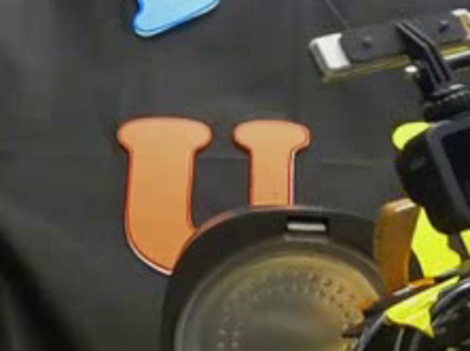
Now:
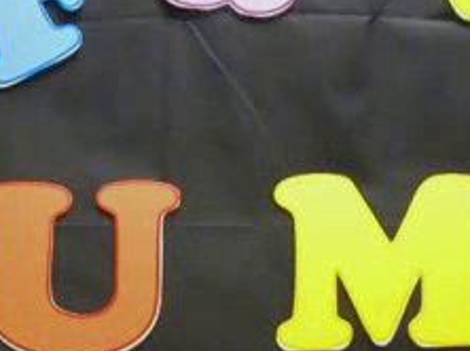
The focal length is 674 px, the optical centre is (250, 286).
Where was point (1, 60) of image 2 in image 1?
[145, 12]
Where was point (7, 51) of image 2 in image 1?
[150, 5]
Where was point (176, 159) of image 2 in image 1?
[305, 104]
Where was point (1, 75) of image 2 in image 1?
[145, 25]
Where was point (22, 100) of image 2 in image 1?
[163, 48]
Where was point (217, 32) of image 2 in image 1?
out of view
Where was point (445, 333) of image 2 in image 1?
out of view
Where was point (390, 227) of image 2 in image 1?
out of view
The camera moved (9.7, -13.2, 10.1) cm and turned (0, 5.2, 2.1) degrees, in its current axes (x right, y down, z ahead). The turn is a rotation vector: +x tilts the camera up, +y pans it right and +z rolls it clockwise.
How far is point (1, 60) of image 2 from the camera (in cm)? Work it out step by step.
In image 1: (145, 12)
Lens distortion: too large to triangulate
Depth by eye ≈ 99.7 cm
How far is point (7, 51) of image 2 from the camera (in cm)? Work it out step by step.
In image 1: (150, 5)
Lens distortion: too large to triangulate
Depth by eye ≈ 99.7 cm
